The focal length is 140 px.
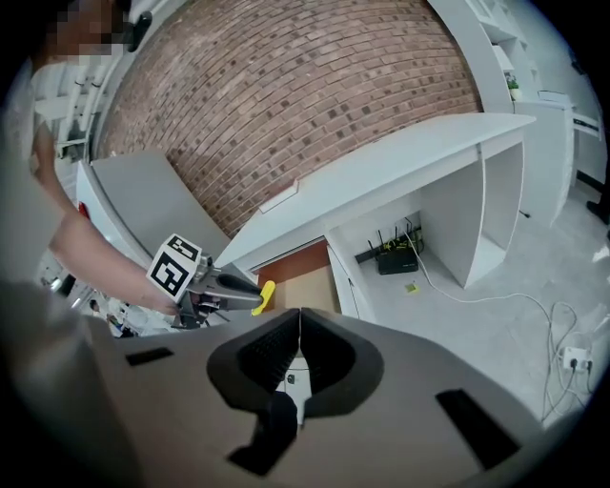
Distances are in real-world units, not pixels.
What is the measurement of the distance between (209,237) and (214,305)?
0.79m

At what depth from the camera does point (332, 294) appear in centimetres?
42.6

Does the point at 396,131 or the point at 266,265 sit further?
the point at 396,131

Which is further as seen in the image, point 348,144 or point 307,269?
point 348,144

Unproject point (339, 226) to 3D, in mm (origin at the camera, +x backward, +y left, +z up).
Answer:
(-841, -223, 78)

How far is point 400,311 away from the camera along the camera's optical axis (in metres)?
0.64

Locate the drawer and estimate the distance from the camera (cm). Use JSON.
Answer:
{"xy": [305, 281], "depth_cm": 51.3}

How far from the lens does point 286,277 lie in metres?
0.55

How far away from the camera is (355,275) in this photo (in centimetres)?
55.2

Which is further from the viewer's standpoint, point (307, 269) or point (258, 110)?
point (258, 110)

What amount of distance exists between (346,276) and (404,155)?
0.38 metres

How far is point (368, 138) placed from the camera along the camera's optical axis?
669mm

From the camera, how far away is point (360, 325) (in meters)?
0.07

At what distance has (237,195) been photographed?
89.3cm

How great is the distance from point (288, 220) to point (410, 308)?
78.1 cm

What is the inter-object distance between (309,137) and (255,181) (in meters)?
0.41

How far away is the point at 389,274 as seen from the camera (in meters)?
0.85

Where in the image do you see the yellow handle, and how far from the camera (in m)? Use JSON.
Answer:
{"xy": [265, 296], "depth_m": 0.259}

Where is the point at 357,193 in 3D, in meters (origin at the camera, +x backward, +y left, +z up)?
(-0.254, -0.104, 0.087)
